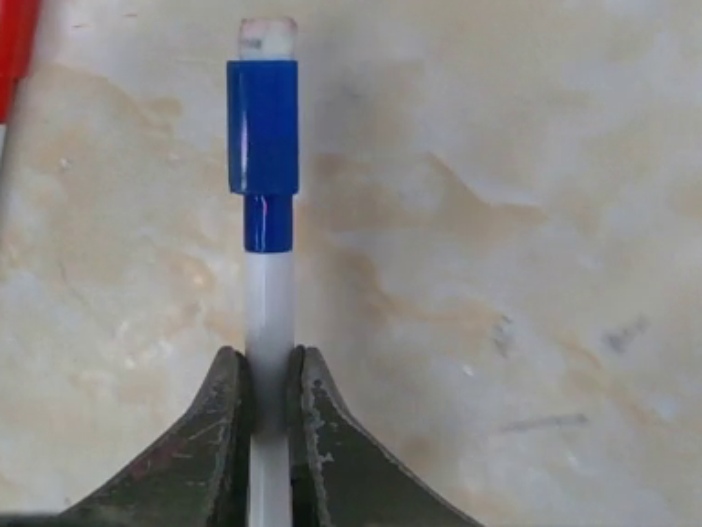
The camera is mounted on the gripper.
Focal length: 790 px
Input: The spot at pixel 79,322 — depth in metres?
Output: 0.175
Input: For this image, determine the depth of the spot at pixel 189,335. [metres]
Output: 0.175
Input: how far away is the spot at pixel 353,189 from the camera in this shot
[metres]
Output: 0.170
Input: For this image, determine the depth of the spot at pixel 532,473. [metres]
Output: 0.176
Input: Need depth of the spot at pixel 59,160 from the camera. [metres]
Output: 0.171
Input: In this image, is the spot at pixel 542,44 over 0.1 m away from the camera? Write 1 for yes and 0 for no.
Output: 1
